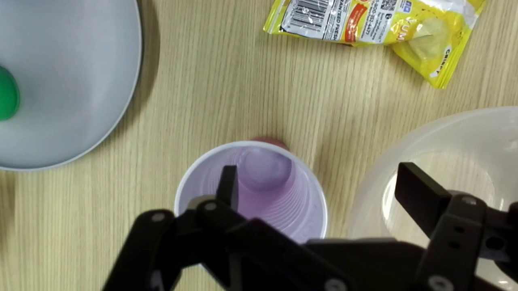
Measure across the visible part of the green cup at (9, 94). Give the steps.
Real size ≈ 4.3 cm
Edges: (9, 72), (9, 118)
Size in the image = 118 − 72 = 46 px
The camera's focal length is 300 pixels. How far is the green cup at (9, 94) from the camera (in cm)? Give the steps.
Depth = focal length × real size ÷ size in the image = 300 × 4.3 ÷ 46 = 28.0 cm
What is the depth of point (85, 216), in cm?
31.4
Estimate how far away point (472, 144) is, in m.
0.270
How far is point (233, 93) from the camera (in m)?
0.280
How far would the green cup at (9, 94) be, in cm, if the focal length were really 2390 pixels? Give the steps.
Depth = focal length × real size ÷ size in the image = 2390 × 4.3 ÷ 46 = 223.4 cm
